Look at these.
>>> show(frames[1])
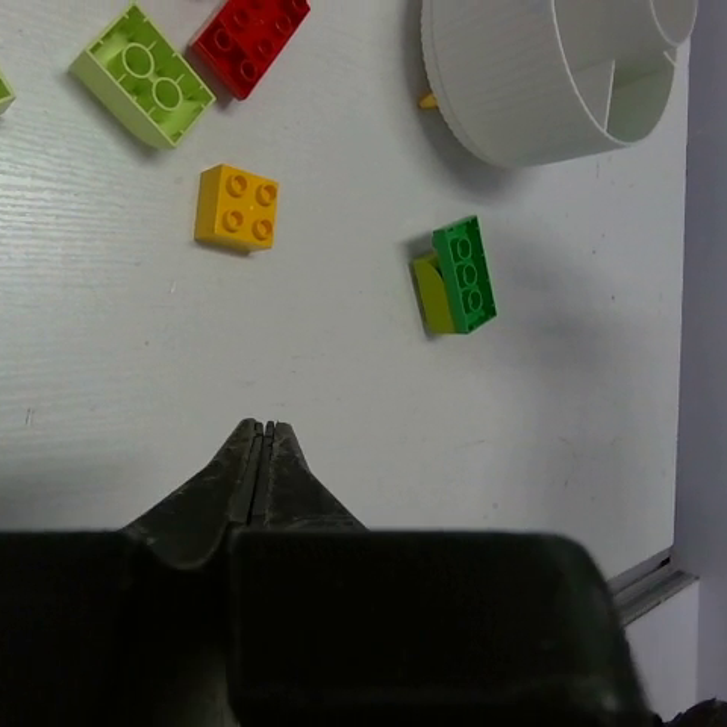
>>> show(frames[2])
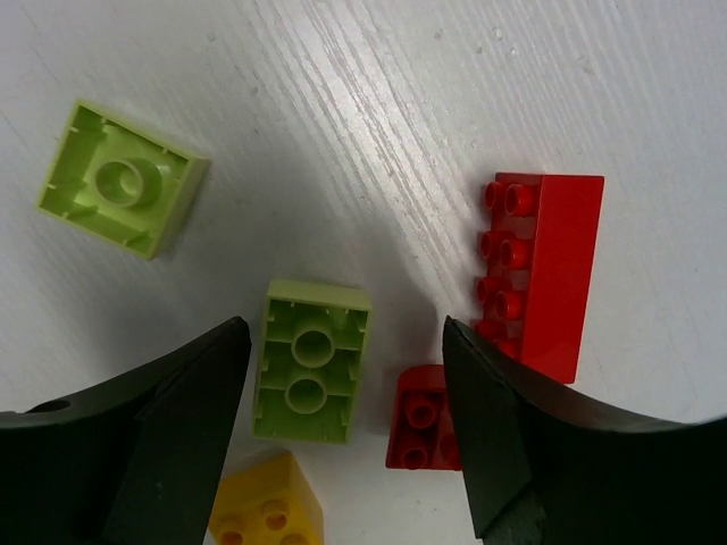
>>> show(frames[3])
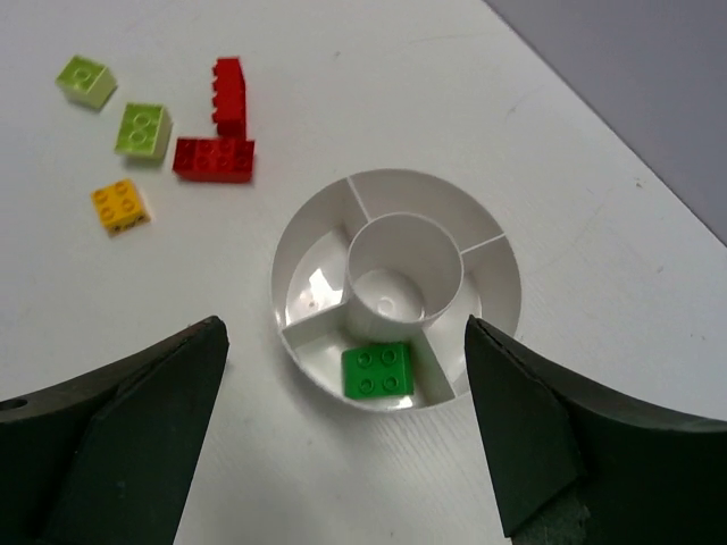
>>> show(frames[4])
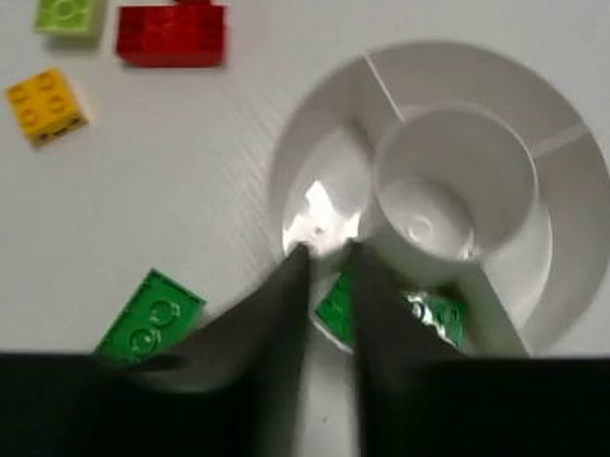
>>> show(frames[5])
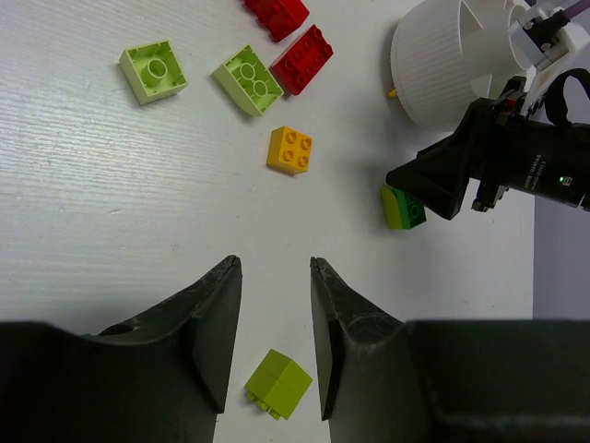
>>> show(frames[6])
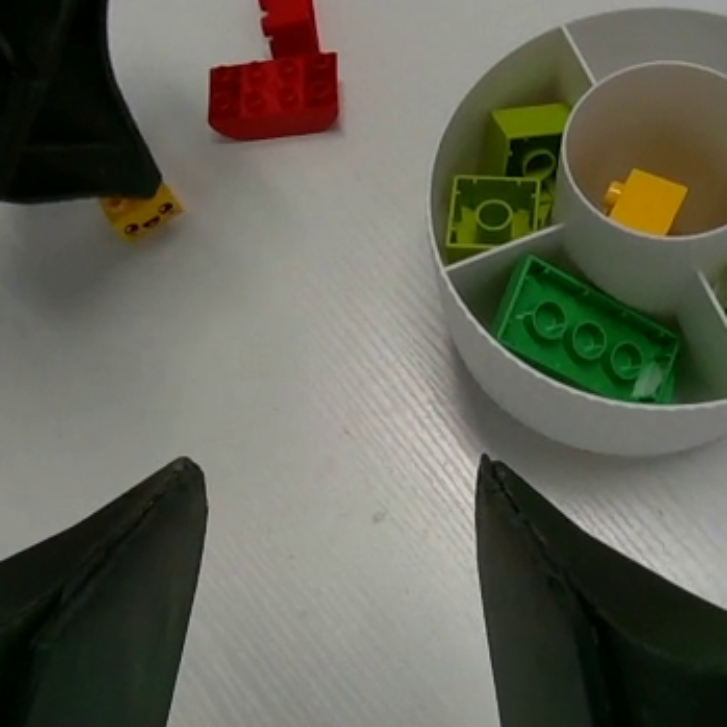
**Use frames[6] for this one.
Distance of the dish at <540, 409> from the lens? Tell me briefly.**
Approximately 11.0 inches.

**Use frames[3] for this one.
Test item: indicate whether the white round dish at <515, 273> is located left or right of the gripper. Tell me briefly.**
Right!

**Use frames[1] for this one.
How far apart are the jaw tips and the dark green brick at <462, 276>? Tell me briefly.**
Around 9.3 inches to the dark green brick at <462, 276>.

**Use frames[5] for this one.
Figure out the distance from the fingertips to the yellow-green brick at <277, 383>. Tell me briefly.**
Looks like 6.8 inches.

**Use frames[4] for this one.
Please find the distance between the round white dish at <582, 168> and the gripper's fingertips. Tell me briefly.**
Estimated at 6.6 inches.

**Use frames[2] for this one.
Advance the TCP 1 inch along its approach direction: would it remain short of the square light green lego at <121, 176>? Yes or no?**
no

